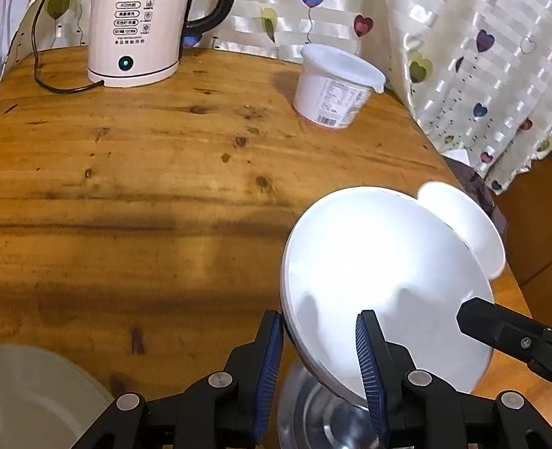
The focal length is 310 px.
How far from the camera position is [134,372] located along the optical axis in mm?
170

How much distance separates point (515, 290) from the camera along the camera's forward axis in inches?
12.12

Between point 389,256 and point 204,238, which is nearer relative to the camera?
point 389,256

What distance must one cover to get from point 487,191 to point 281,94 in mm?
648

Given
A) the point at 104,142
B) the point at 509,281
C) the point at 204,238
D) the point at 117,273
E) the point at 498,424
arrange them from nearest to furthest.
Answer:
the point at 498,424, the point at 117,273, the point at 204,238, the point at 104,142, the point at 509,281

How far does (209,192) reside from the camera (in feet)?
0.92

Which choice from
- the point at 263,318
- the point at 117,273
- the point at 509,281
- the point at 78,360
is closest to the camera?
the point at 263,318

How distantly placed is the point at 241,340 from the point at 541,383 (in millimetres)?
342

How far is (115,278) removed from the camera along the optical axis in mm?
206

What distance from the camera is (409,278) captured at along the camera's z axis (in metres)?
0.17

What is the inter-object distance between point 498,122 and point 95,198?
3.215ft

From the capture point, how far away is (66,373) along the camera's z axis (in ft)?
0.42

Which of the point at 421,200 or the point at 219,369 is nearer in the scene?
the point at 219,369

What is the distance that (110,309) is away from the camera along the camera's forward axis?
0.626 feet

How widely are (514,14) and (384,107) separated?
497 millimetres

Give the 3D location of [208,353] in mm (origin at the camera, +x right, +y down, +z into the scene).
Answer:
(-47, 85, 192)

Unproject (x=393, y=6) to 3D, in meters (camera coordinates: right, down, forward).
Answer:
(0.193, -0.394, 0.426)

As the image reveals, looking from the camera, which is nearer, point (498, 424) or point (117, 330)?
point (498, 424)

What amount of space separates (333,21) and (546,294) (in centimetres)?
99.9

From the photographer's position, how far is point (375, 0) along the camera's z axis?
46.3cm

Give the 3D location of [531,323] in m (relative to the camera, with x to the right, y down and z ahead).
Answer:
(0.112, 0.043, 0.098)

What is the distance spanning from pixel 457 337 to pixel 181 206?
0.23 meters

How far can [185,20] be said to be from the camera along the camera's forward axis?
364mm
